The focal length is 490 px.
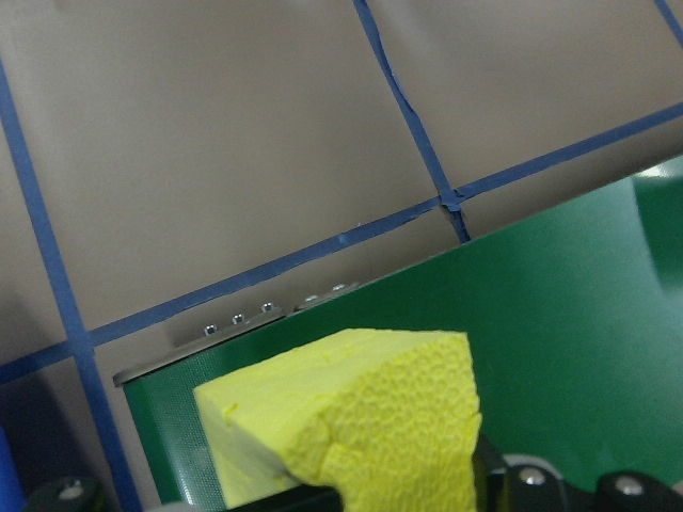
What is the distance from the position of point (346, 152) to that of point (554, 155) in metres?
0.148

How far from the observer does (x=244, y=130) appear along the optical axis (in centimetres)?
32.5

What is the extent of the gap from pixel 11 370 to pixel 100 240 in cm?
8.7

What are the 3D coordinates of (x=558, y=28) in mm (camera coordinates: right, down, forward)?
(161, -173, 372)

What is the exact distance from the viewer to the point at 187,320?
0.963 feet

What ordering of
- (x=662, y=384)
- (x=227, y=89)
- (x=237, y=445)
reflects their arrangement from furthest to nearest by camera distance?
(x=227, y=89) → (x=662, y=384) → (x=237, y=445)

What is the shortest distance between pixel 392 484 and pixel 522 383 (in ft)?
0.467

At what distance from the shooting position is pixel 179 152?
31.7 centimetres

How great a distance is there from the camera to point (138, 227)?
30.3cm

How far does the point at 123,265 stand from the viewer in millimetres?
297

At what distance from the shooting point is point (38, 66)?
1.044ft

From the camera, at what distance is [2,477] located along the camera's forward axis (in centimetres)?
23.4

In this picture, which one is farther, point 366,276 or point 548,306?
point 366,276

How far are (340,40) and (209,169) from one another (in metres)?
0.132

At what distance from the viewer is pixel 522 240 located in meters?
0.257

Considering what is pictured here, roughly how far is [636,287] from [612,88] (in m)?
0.183

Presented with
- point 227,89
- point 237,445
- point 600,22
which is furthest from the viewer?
point 600,22

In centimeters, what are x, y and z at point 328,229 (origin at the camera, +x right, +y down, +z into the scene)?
(-1.1, -1.7, 31.7)

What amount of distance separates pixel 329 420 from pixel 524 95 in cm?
31.6

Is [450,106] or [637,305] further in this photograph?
[450,106]

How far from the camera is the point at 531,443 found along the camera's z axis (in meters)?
0.234

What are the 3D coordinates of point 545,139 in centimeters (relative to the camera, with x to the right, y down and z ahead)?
(14.2, -8.3, 35.0)
